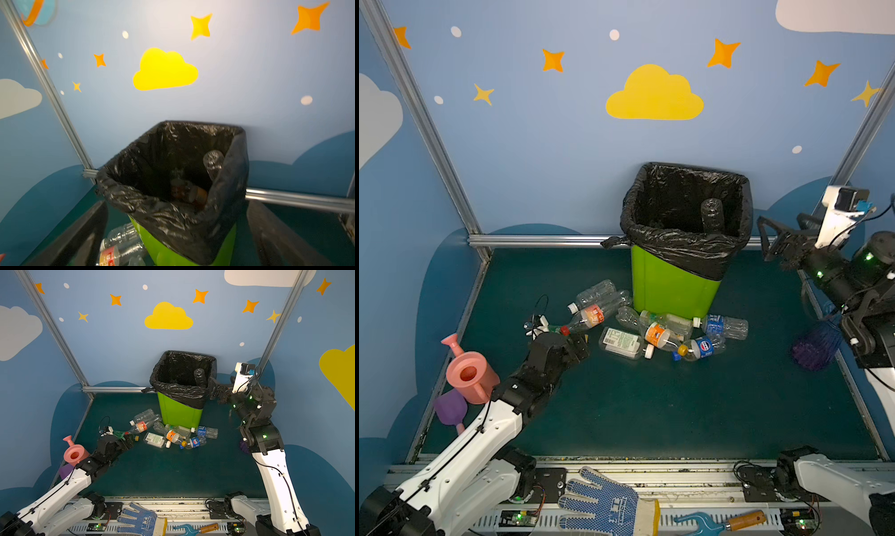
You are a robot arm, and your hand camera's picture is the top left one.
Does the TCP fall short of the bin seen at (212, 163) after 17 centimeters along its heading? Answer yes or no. yes
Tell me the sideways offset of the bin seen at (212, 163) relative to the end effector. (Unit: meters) right 0.100
